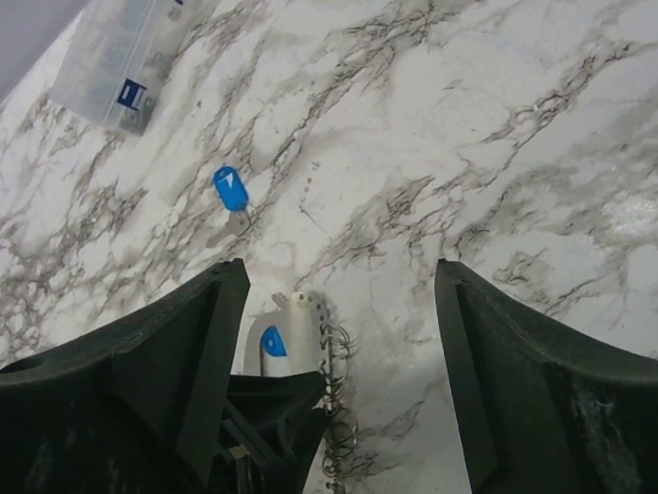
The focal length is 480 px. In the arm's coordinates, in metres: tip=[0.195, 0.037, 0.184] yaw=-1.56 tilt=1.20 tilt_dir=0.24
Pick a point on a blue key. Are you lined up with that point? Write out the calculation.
Blue key: at (231, 190)
Spot straight below the gripper: (492, 305)
Offset right in the picture ≈ -0.215 m
Offset up in the picture ≈ 0.109 m
Picture right, in the arm's axes = (cos(yaw), sin(yaw)) = (cos(-1.56), sin(-1.56)) = (0.011, -1.000)
Picture up, in the arm's axes = (-sin(yaw), cos(yaw)) = (1.000, 0.011)
Move = offset right × picture right + offset up × picture up = -0.215 × (0.011, -1.000) + 0.109 × (1.000, 0.011) = (0.107, 0.216) m
Goal = tip + move = (0.195, 0.037) + (0.107, 0.216) = (0.302, 0.253) m
Distance to move = √(0.107² + 0.216²) = 0.241 m
Lined up (within 0.02 m)? 0.241 ≥ 0.02, so no
